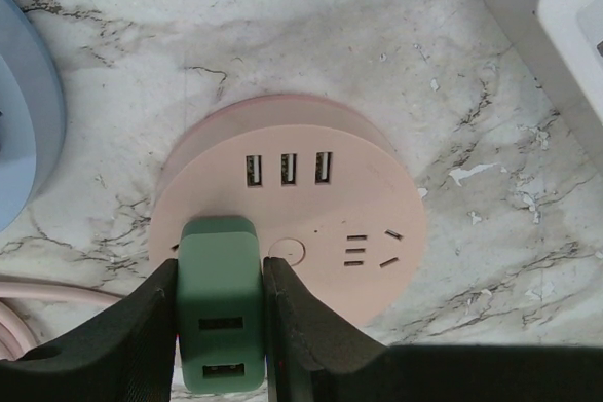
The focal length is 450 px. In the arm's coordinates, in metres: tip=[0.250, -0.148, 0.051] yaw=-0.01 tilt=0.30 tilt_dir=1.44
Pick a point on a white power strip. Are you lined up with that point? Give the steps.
White power strip: pixel (585, 10)
Going straight down, the gripper lands at: (223, 266)
Gap right in the picture ≈ 0.105 m
Gap up in the picture ≈ 0.076 m
Picture right, in the arm's axes = (cos(yaw), sin(yaw)) = (cos(-0.01), sin(-0.01)) = (1.000, -0.010)
Picture up, in the arm's axes = (-sin(yaw), cos(yaw)) = (0.010, 1.000)
Move = gap right × picture right + gap up × picture up = 0.105 × (1.000, -0.010) + 0.076 × (0.010, 1.000) = (0.106, 0.075) m
Target = tip + move = (0.250, -0.148) + (0.106, 0.075) = (0.356, -0.073) m
Length of the move = √(0.106² + 0.075²) = 0.130 m
Lined up (within 0.02 m)? 0.130 ≥ 0.02, so no
